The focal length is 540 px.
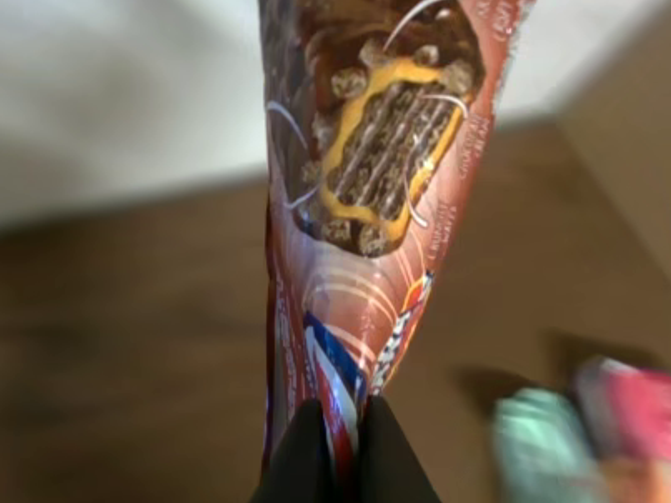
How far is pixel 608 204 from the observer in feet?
1.823

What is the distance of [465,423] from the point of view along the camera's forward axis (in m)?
0.343

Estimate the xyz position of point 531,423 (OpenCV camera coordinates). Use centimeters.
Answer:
(12.4, 10.9, 33.9)

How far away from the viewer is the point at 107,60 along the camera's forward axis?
0.698 feet

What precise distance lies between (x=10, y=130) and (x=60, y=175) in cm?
4.3

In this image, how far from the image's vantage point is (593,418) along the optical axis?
0.374 m

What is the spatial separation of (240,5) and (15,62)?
89 mm

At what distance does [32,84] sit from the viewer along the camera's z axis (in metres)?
0.203

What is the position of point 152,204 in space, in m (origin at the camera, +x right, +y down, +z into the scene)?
(-0.112, -0.029, 0.331)

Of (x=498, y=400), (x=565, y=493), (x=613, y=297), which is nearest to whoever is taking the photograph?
(x=565, y=493)

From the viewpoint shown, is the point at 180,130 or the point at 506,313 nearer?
the point at 180,130

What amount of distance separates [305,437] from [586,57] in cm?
56.2

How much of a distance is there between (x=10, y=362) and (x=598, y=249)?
0.478m

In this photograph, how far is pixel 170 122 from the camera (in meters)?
0.267

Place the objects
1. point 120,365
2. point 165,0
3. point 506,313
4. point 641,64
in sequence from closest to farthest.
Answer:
point 165,0 < point 120,365 < point 506,313 < point 641,64

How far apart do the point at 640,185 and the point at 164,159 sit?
47.5 centimetres

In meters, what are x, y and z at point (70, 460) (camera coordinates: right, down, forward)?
(-0.121, 0.095, 0.246)

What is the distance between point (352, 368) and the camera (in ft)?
0.267

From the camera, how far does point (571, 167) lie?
564mm

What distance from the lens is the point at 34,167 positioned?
24.3 cm

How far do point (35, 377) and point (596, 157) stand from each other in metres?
0.548

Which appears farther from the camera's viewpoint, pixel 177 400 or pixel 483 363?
pixel 483 363
